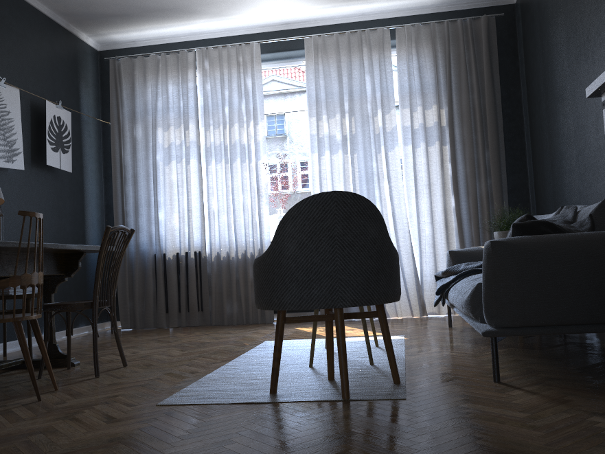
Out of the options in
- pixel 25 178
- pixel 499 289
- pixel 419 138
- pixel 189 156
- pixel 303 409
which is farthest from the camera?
pixel 189 156

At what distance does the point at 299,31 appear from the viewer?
20.3 feet

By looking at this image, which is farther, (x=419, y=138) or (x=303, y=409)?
(x=419, y=138)

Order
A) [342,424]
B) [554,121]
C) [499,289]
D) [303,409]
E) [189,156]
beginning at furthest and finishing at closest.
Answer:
[189,156], [554,121], [499,289], [303,409], [342,424]

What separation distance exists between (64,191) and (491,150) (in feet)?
13.0

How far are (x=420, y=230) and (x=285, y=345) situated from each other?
2114 millimetres

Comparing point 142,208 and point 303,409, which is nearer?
point 303,409

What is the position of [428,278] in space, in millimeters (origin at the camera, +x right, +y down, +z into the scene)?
(1185, 483, 5686)

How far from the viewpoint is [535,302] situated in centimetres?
242

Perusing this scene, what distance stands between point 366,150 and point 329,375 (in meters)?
3.38

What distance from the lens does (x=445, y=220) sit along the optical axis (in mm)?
5680

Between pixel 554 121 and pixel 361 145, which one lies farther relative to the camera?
pixel 361 145

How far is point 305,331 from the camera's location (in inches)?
195

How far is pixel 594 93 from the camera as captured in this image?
2357mm

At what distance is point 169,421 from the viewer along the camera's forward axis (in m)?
2.18

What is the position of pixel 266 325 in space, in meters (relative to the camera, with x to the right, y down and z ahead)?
(-0.34, 0.92, 5.73)

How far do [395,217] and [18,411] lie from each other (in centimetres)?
386

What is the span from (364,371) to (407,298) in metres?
2.77

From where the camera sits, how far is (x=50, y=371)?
2942 mm

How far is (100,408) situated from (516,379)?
5.64 feet

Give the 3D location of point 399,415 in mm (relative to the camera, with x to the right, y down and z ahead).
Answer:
(330, 642, 2067)

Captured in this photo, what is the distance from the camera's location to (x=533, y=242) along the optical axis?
2.46 meters

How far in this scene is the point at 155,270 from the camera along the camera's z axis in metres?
6.14
